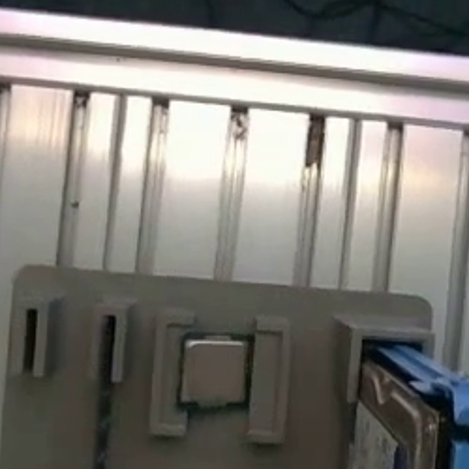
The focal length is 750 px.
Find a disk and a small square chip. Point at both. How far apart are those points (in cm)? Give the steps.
Disk: pixel (404, 453), depth ≈ 25.0 cm
Small square chip: pixel (212, 374), depth ≈ 35.7 cm
Gap across the image ≈ 7.1 cm
Depth gap = 35.7 − 25.0 = 10.7 cm
Straight-line distance = √(gap across the image² + depth gap²) = √(7.1² + 10.7²) = 12.8 cm
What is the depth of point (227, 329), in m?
0.36
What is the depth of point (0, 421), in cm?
37.0
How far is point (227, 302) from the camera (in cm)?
36.7
